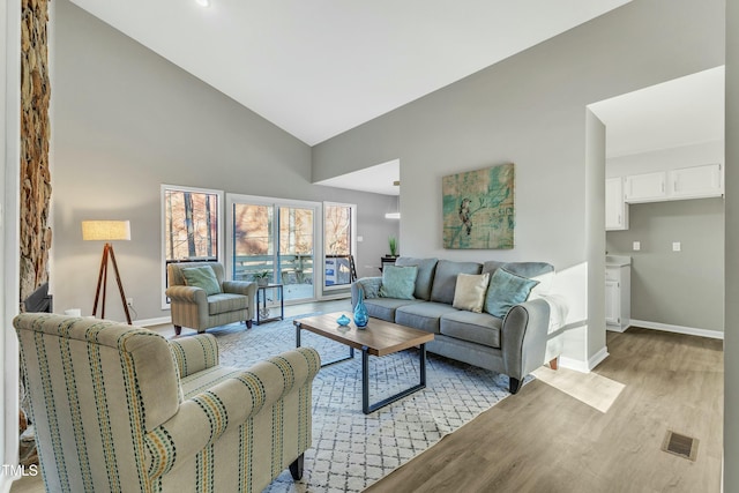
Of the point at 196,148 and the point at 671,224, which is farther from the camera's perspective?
the point at 196,148

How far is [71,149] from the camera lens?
4.16 m

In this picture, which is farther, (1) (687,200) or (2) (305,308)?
(2) (305,308)

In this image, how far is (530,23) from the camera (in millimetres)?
3031

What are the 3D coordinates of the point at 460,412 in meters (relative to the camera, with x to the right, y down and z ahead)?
(0.63, 1.15, 2.31)

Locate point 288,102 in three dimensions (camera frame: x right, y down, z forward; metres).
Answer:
(-1.28, -2.27, 5.24)

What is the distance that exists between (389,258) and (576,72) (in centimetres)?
470

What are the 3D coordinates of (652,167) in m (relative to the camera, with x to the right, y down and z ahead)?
(3.63, -1.01, 4.27)

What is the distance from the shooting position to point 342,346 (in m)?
3.73

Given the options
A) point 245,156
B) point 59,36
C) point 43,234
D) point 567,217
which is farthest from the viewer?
point 245,156

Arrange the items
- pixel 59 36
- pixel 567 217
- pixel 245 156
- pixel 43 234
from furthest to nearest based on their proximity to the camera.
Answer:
pixel 245 156 > pixel 59 36 > pixel 567 217 > pixel 43 234

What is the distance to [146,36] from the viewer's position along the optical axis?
175 inches

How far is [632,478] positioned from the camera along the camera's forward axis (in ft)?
5.52

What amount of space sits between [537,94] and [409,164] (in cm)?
181

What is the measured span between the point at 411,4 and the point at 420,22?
22 centimetres

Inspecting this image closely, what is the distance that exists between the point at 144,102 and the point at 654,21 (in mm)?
5790

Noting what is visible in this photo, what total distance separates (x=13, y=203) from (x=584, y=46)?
169 inches

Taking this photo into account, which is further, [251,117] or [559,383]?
[251,117]

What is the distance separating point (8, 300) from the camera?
5.35 feet

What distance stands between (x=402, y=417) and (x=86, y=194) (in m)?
4.72

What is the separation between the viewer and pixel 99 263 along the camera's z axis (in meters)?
4.39

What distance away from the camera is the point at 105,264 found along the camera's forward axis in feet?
13.8

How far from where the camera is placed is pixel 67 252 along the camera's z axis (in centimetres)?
417
